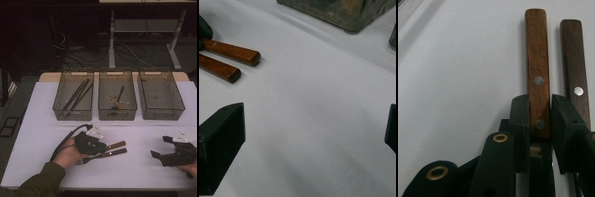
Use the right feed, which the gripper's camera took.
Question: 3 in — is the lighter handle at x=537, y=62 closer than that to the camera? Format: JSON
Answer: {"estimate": false}

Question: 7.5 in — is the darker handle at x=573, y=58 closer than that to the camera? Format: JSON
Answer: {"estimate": true}

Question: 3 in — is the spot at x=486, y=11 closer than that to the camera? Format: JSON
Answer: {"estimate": false}

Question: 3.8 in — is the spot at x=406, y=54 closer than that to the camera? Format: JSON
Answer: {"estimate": false}

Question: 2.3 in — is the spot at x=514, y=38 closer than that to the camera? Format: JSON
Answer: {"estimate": false}

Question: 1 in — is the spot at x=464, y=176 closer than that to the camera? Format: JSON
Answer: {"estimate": false}

